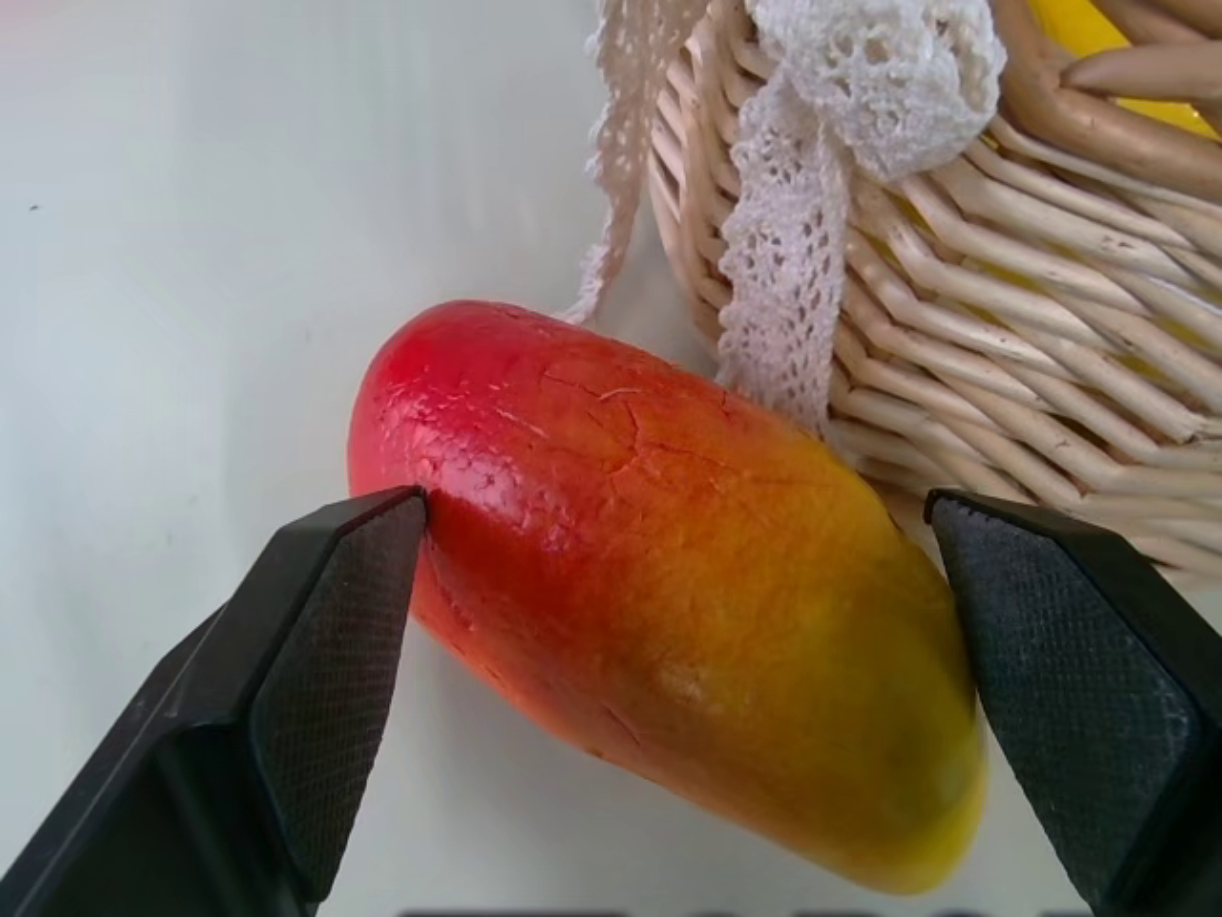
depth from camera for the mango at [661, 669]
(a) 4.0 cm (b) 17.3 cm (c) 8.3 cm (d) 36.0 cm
c

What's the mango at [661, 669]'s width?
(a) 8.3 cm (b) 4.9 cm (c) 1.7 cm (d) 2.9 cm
b

